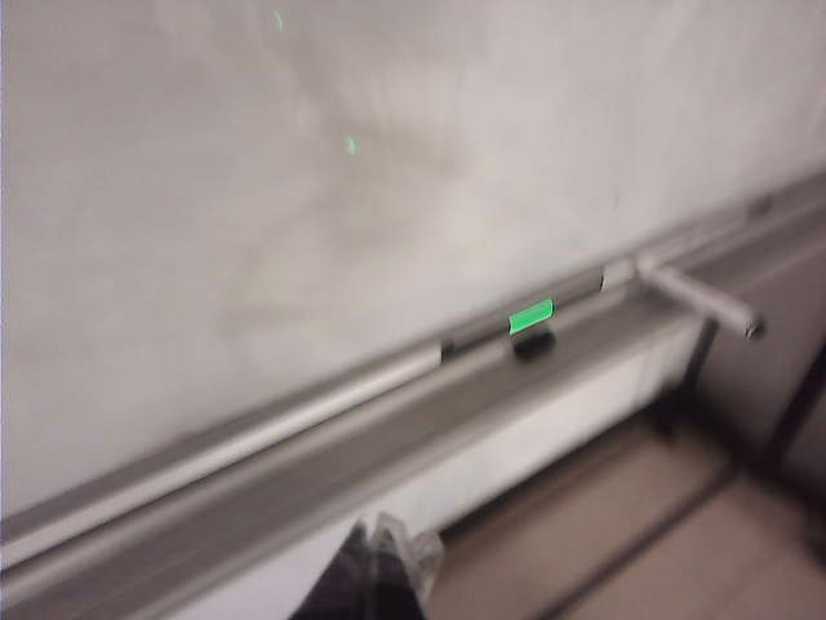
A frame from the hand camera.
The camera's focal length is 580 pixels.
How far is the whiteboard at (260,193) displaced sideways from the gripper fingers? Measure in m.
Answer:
0.072 meters to the left
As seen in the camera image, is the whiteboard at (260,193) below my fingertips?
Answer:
no
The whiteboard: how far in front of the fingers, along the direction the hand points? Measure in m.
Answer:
0.209 meters
